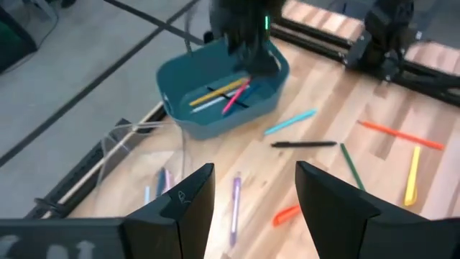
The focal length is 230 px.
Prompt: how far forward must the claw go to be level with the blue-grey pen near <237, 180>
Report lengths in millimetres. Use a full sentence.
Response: The blue-grey pen near <237, 180> lies ahead of the gripper tips, along the gripper axis, by 338 mm.

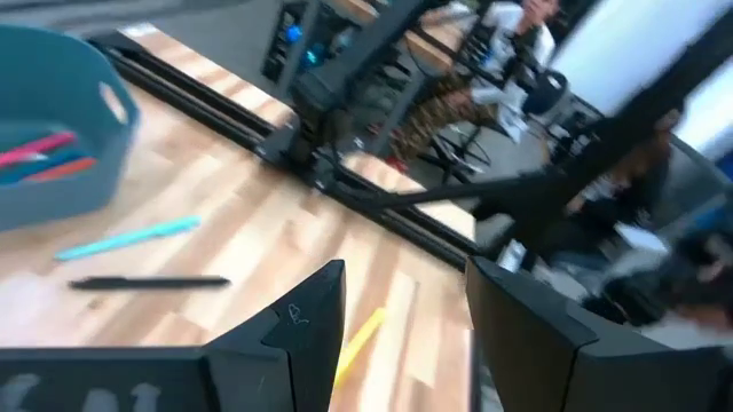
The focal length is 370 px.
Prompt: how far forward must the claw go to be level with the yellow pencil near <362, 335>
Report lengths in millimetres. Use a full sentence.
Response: The yellow pencil near <362, 335> lies ahead of the gripper tips, along the gripper axis, by 282 mm.

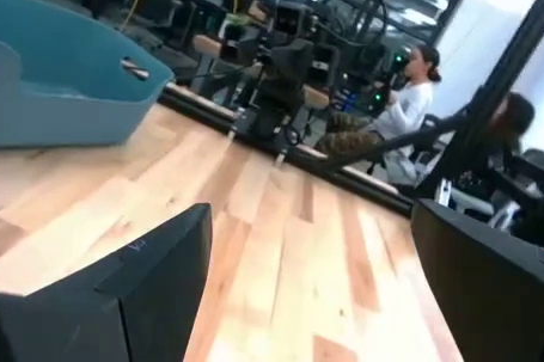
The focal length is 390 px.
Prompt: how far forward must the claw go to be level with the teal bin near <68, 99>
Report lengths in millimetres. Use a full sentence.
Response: The teal bin near <68, 99> lies ahead of the gripper tips, along the gripper axis, by 298 mm.

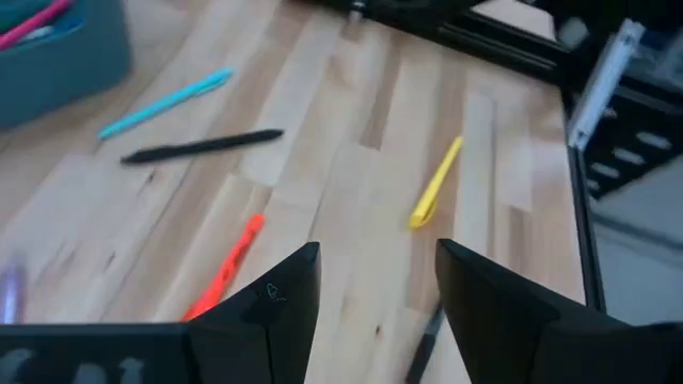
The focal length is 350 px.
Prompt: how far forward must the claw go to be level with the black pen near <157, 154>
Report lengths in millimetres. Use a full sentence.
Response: The black pen near <157, 154> lies ahead of the gripper tips, along the gripper axis, by 204 mm.

